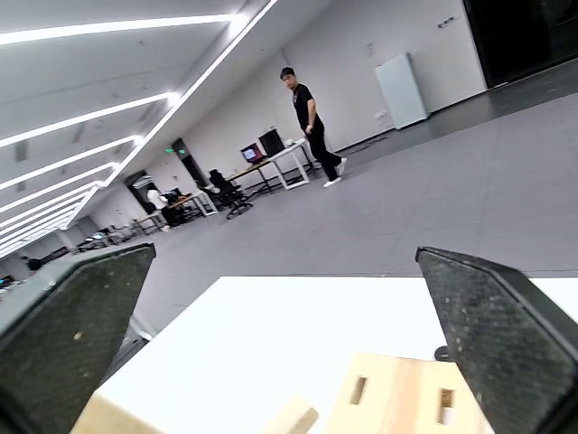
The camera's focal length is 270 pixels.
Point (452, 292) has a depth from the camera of 7.8 centimeters.
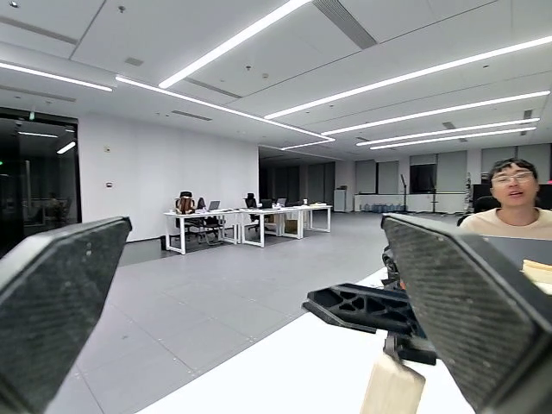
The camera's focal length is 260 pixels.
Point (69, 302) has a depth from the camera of 7.6 centimeters.
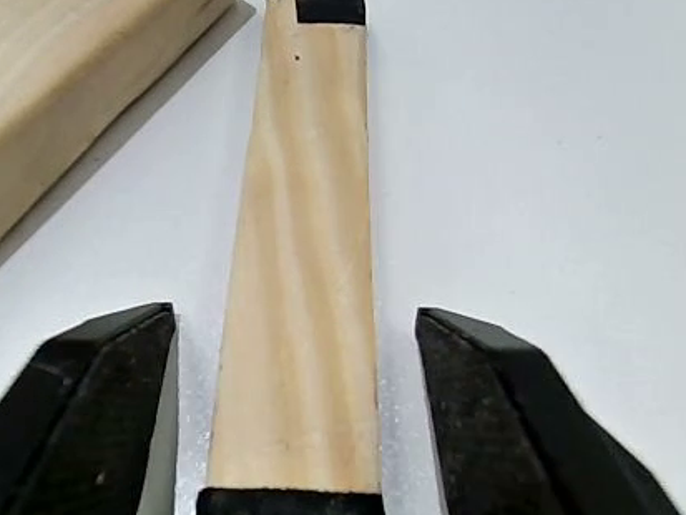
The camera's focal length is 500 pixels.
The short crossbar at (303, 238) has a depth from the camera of 10.0 centimeters.
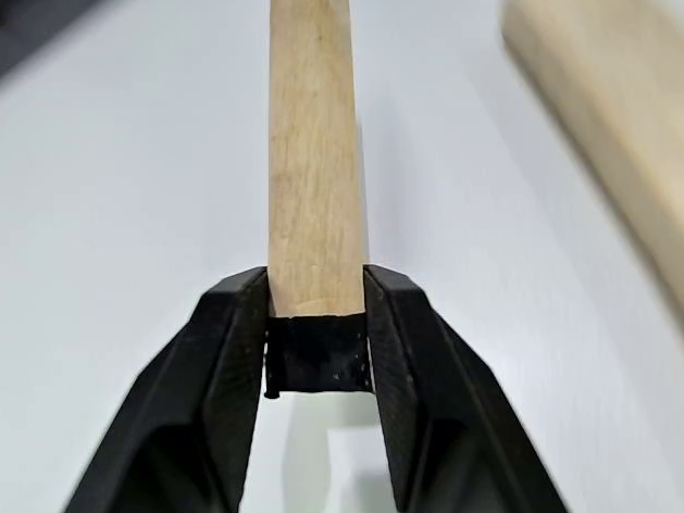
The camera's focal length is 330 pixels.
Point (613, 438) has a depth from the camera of 9.4 centimeters.
